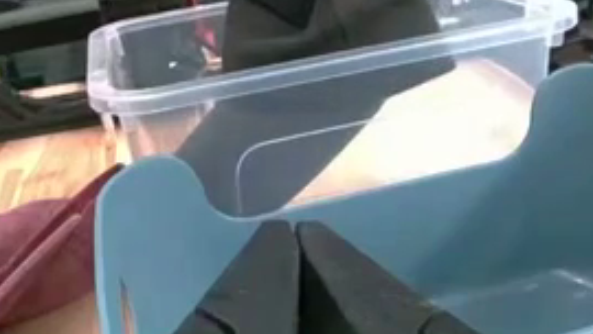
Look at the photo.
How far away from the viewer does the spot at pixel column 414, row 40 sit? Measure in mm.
351
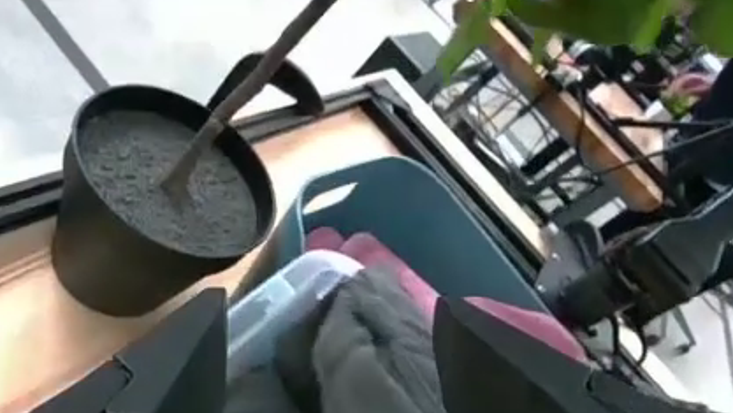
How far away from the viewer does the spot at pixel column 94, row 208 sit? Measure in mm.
264
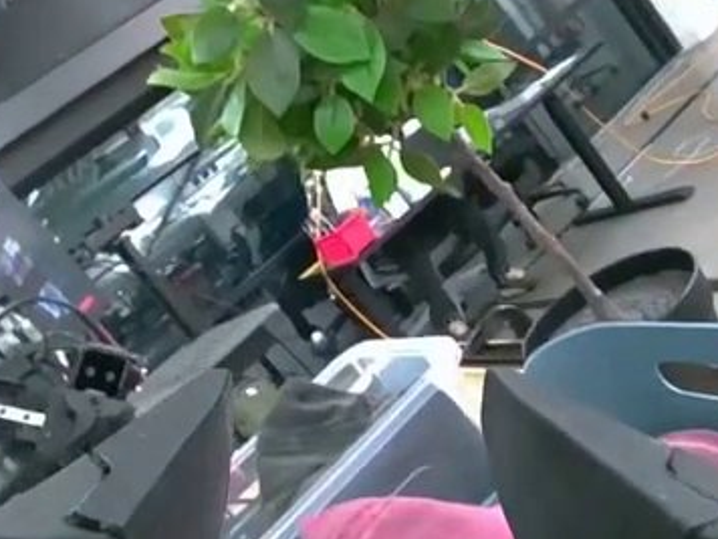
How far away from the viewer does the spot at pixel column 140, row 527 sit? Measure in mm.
59
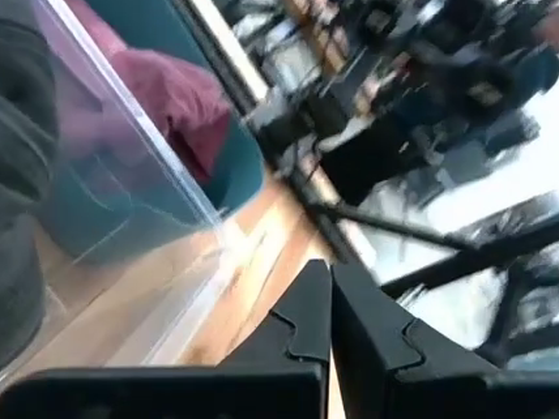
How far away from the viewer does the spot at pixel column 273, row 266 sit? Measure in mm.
603
